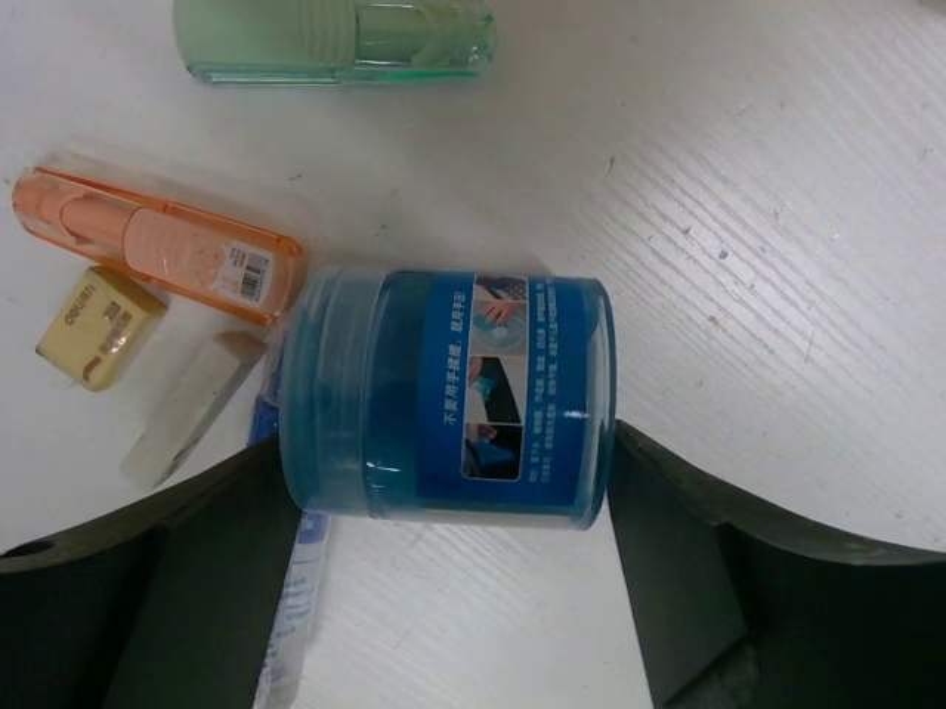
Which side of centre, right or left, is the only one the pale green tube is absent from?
Right
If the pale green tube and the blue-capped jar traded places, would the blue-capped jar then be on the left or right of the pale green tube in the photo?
Left
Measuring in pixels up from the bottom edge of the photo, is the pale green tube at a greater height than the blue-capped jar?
Yes
